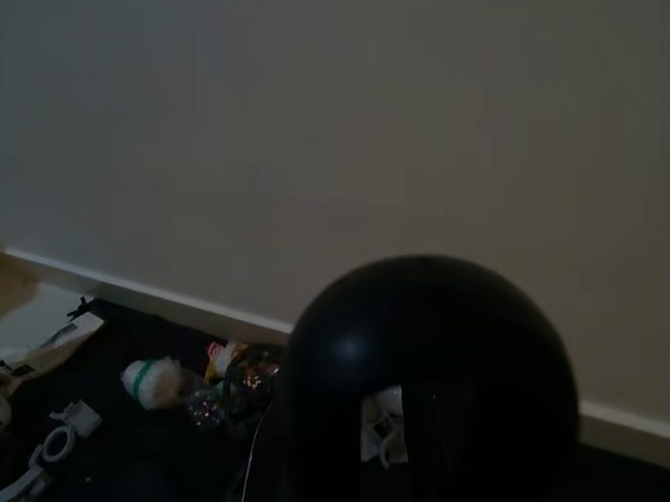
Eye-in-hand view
[request] Compute the depth of the spot at pixel x=375, y=100 in camera coordinates.
[reply] 37 cm
[request] How far does the camera sit from the spot at pixel x=187, y=475?
[reply] 59 cm
[request] Please compute the straight-line distance between the spot at pixel x=216, y=152 and the spot at pixel x=375, y=100.
[reply] 18 cm
[request] Looking at this photo, is the spot at pixel x=145, y=5 or the spot at pixel x=10, y=370 farther from where the picture was taken?
[reply] The spot at pixel x=10, y=370
[request] Report the depth value at the spot at pixel x=216, y=152.
[reply] 47 cm
[request] Out of the spot at pixel x=247, y=222 and the spot at pixel x=17, y=438, which one is the farther away?
[reply] The spot at pixel x=17, y=438
[request] Taking depth into account, what's the distance between the spot at pixel x=145, y=5 and the spot at pixel x=17, y=438?
[reply] 59 cm
